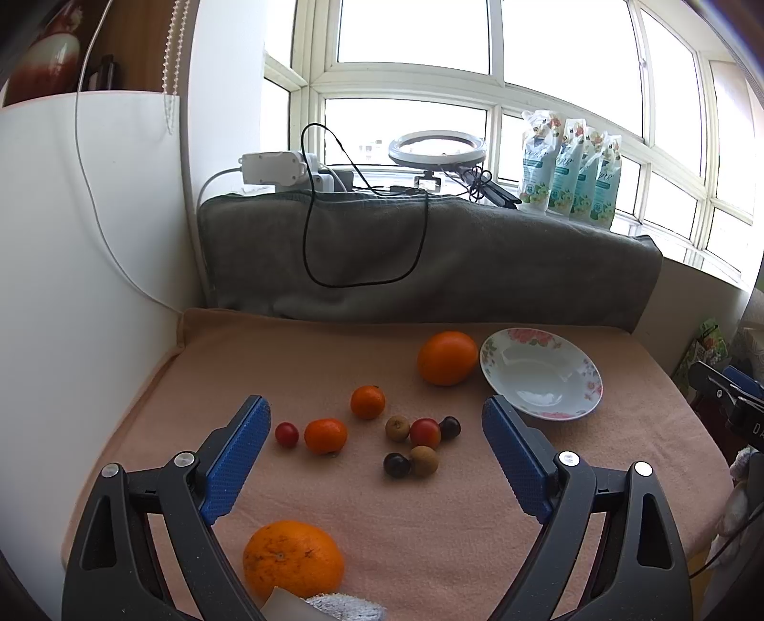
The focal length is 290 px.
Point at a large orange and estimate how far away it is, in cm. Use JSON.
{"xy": [448, 357], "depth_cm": 32.7}
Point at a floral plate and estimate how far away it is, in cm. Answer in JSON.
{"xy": [542, 373], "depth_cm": 35.5}
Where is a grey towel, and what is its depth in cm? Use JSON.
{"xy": [478, 258], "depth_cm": 37.4}
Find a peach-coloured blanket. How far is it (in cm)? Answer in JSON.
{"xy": [430, 516], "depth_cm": 20.4}
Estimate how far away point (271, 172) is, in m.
0.369
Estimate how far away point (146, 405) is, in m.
0.275
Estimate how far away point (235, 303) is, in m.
0.431
